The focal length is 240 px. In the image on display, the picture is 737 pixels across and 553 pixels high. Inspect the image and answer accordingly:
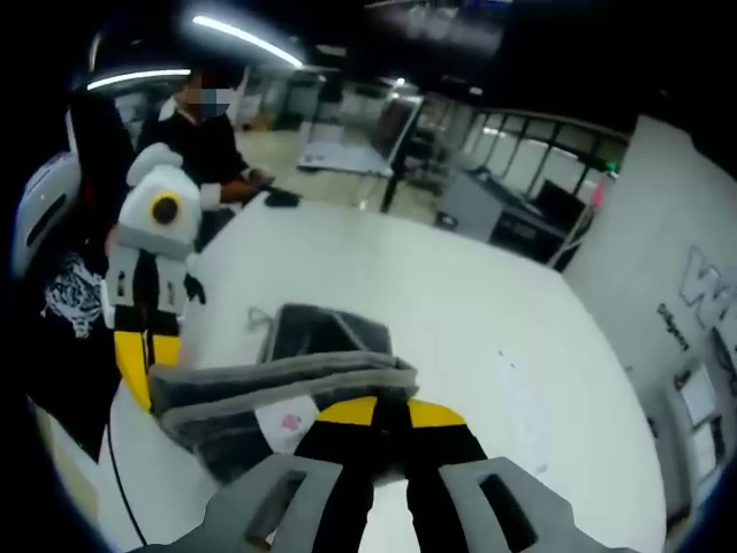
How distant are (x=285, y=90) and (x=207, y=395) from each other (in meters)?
4.379

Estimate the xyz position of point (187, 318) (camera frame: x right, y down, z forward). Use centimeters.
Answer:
(-28.4, 4.4, 26.8)

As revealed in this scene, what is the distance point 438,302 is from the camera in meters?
0.468

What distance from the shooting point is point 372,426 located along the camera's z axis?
3.16 inches

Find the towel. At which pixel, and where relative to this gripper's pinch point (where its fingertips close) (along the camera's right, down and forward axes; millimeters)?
(288, 387), offset (-57, -7, -23)

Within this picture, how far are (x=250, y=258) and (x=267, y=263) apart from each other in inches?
1.48

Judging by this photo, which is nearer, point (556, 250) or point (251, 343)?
point (251, 343)

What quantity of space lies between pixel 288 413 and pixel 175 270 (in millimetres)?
161

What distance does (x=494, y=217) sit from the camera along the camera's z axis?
200.5cm

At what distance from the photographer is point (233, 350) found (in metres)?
0.265

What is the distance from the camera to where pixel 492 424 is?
11.34 inches

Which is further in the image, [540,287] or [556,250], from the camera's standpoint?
[556,250]

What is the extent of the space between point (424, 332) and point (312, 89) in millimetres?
4083

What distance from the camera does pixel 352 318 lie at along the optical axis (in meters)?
0.328

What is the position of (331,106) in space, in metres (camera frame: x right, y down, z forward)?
(-0.791, -2.756, 2.892)

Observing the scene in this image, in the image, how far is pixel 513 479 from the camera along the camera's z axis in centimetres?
4.5

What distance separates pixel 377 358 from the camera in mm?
126

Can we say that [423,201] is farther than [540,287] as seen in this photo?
Yes
